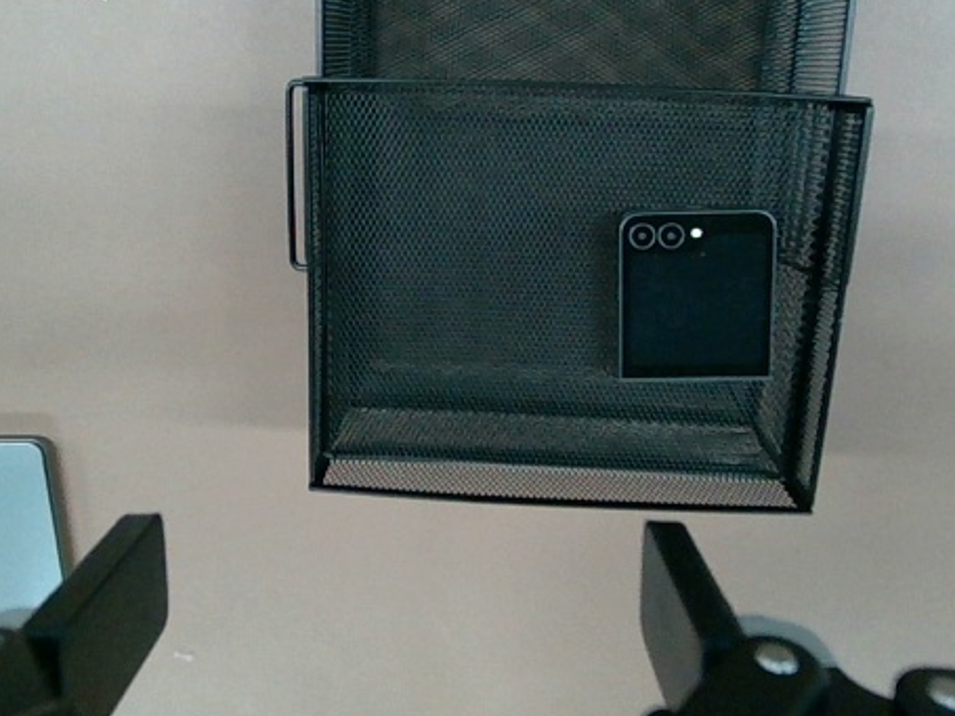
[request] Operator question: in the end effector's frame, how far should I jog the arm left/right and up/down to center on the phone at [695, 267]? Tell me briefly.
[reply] It's 12.0 cm to the right and 2.4 cm up.
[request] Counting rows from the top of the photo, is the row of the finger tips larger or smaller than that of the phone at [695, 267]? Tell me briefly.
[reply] The row number is larger for the finger tips.
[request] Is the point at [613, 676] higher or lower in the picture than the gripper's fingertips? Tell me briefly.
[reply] The point at [613, 676] is lower in the picture.
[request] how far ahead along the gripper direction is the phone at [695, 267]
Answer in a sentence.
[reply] Along the gripper's pointing direction, the phone at [695, 267] lies ahead of the fingertips by 21.6 cm.
